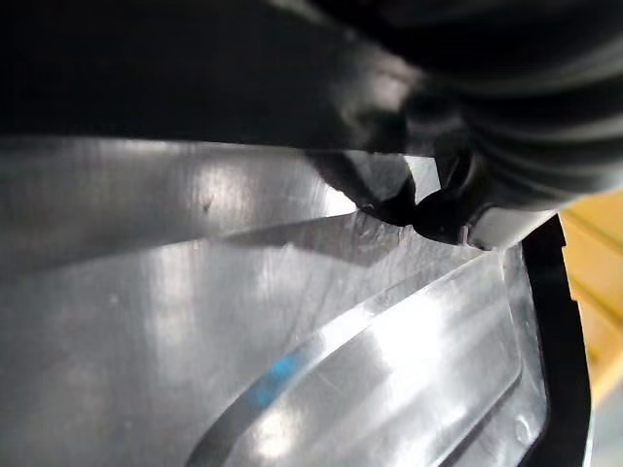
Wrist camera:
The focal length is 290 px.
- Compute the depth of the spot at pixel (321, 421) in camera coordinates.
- It's roughly 3.2 in from the lens.
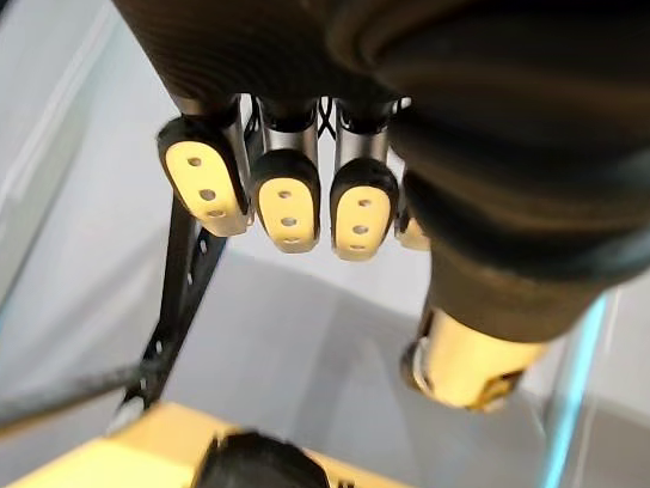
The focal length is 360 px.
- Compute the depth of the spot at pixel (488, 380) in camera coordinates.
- It's roughly 4.5 in from the lens.
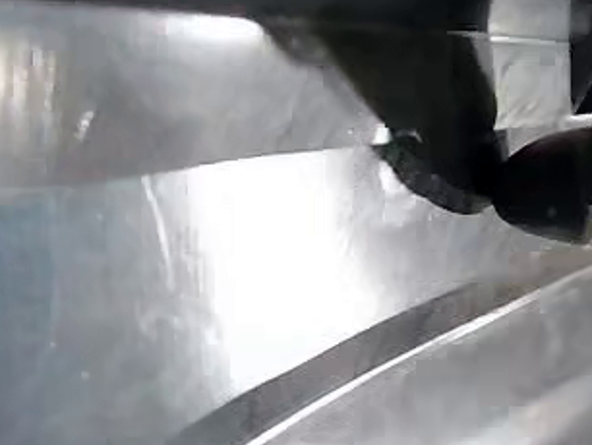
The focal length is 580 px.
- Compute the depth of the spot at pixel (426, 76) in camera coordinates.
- It's roughly 3.8 in from the lens.
